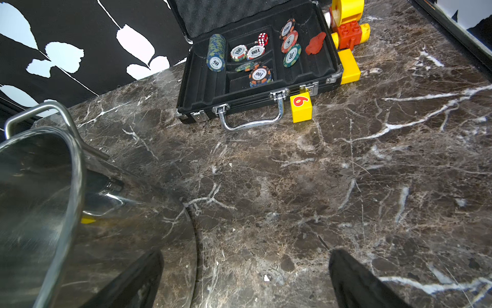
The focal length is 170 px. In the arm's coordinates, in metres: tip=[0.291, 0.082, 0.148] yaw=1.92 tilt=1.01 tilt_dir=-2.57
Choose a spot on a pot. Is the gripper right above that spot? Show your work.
Pot: pixel (40, 186)
Spot straight below the gripper: (280, 259)
Offset right in the picture: about -0.276 m
Offset up in the picture: about 0.071 m
Picture right, in the arm's axes = (cos(yaw), sin(yaw)) = (cos(1.92), sin(1.92)) = (-0.342, 0.940)
Picture up, in the arm's axes = (-sin(yaw), cos(yaw)) = (-0.940, -0.342)
Move = offset right * picture right + offset up * picture up = -0.276 * (-0.342, 0.940) + 0.071 * (-0.940, -0.342) = (0.028, -0.284) m
New position = tip + move = (0.291, 0.082) + (0.028, -0.284) = (0.319, -0.202) m
Length of the move = sqrt(0.028^2 + (-0.284)^2) = 0.285 m
Lined up (within 0.02 m)? 0.285 >= 0.02, so no
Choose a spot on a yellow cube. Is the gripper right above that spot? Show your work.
Yellow cube: pixel (300, 106)
Spot straight below the gripper: (280, 259)
Offset right in the picture: about 0.051 m
Offset up in the picture: about 0.177 m
Picture right, in the arm's axes = (cos(yaw), sin(yaw)) = (cos(1.92), sin(1.92)) = (-0.342, 0.940)
Picture up, in the arm's axes = (-sin(yaw), cos(yaw)) = (-0.940, -0.342)
Move = offset right * picture right + offset up * picture up = 0.051 * (-0.342, 0.940) + 0.177 * (-0.940, -0.342) = (-0.184, -0.013) m
New position = tip + move = (0.291, 0.082) + (-0.184, -0.013) = (0.107, 0.069) m
Length of the move = sqrt((-0.184)^2 + (-0.013)^2) = 0.184 m
Lined up (within 0.02 m)? 0.184 >= 0.02, so no
